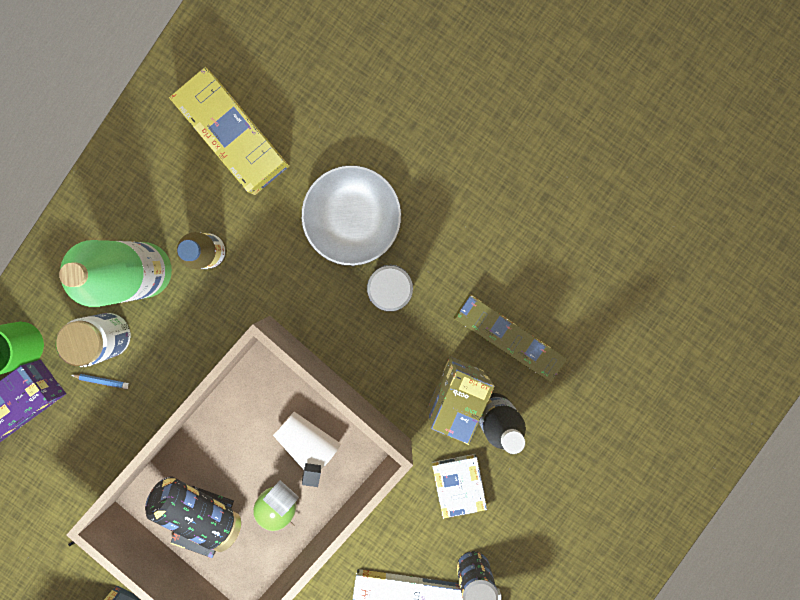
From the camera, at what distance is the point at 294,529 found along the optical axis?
4.633 feet

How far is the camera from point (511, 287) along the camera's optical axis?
1.40m

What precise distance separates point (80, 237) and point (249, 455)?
437 millimetres

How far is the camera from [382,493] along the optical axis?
48.83 inches

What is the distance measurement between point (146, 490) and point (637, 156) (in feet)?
3.10

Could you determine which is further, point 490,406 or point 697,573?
point 697,573

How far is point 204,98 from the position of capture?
4.297 ft

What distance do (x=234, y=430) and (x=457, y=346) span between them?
38.0 cm

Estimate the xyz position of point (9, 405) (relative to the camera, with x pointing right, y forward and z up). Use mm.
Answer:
(-589, 1325, -159)

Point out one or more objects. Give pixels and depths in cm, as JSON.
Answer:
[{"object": "jar", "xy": [192, 514], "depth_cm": 128.3}]

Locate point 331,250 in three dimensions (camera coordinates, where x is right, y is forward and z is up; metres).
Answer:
(-0.107, 1.370, 0.077)

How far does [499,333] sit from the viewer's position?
1361mm

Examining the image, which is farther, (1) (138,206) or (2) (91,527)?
(1) (138,206)

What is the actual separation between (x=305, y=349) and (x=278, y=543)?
12.58 inches

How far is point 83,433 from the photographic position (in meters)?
1.41

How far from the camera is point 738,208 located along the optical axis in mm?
1390

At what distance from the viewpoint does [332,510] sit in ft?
4.63

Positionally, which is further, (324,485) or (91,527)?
(324,485)
